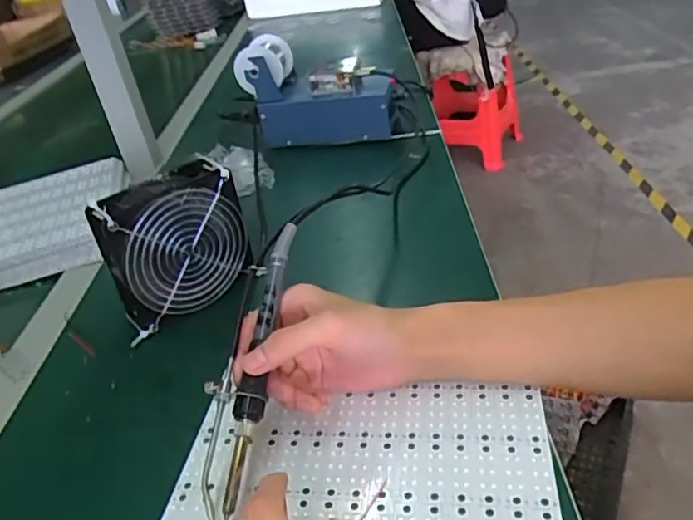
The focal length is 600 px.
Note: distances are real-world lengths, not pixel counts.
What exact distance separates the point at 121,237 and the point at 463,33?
86.77 inches

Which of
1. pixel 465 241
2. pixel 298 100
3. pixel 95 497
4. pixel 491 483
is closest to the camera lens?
pixel 491 483

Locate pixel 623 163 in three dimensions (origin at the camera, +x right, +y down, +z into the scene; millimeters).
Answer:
(1100, -384, 2392)

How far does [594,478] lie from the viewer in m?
1.175

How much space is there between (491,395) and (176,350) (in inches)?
10.39

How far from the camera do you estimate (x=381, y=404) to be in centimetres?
43.0

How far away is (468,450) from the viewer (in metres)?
0.388

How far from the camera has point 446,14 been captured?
2282mm

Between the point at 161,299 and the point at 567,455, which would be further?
the point at 567,455

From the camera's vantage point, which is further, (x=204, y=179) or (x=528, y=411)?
(x=204, y=179)

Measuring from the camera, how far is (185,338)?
1.726 feet

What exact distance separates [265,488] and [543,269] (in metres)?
1.704

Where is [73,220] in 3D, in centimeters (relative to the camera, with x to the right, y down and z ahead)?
(-31.1, -4.5, 68.6)

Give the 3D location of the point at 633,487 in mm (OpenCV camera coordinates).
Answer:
(542, 429, 1138)

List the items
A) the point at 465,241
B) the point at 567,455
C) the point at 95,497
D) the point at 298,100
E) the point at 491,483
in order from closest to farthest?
the point at 491,483 → the point at 95,497 → the point at 465,241 → the point at 298,100 → the point at 567,455

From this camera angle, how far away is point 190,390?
0.478 meters

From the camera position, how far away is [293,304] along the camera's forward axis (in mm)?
424

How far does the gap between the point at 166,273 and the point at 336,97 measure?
0.391 metres

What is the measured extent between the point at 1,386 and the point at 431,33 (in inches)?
80.96

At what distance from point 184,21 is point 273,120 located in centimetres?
100.4

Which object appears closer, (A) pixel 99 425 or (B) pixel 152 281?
(A) pixel 99 425

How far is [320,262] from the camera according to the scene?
0.626 metres

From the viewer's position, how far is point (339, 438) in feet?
1.346
